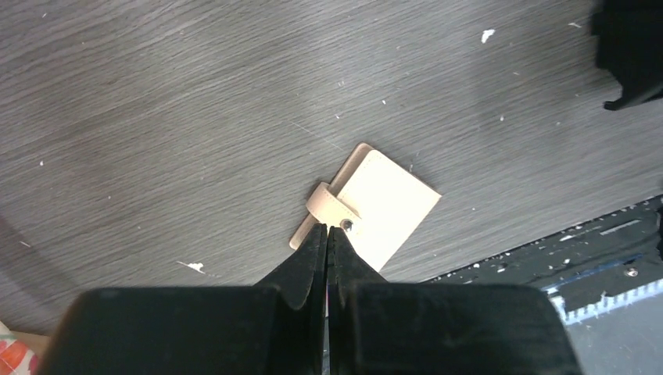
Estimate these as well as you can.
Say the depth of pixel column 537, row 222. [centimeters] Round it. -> 30 centimeters
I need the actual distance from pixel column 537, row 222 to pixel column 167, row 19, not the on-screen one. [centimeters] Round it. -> 33 centimeters
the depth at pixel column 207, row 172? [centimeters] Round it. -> 24 centimeters
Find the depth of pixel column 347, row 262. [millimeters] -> 97 millimeters
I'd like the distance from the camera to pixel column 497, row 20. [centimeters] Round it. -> 23 centimeters
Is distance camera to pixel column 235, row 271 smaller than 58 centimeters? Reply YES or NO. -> YES
